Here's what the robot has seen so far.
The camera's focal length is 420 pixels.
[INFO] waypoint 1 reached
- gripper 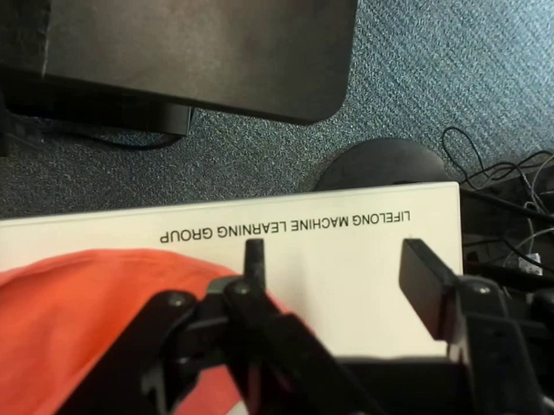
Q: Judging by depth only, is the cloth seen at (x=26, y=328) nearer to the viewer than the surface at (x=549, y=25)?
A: yes
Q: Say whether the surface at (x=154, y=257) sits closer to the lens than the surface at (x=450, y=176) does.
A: yes
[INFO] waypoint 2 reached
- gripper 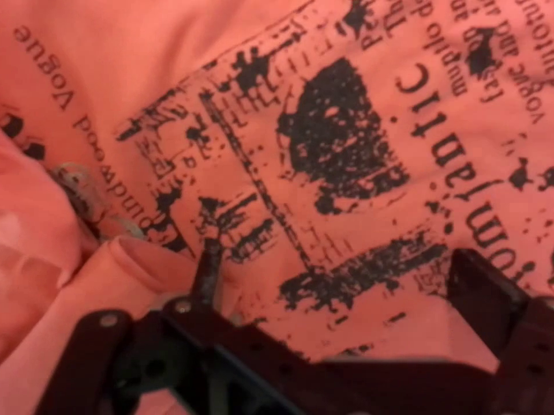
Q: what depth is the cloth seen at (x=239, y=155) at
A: 15.8 cm
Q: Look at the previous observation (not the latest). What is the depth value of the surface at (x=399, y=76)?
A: 115.3 cm
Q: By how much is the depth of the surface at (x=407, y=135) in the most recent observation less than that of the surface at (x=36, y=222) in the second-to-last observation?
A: 6.7 cm
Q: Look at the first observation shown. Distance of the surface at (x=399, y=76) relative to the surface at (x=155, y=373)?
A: 118.4 cm
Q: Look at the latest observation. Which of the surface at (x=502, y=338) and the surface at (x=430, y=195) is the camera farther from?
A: the surface at (x=430, y=195)
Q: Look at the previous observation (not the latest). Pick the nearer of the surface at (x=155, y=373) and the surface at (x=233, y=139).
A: the surface at (x=155, y=373)
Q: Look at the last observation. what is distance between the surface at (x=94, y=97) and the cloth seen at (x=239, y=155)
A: 5.8 cm
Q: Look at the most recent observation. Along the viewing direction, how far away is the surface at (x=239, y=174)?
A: 16.1 cm
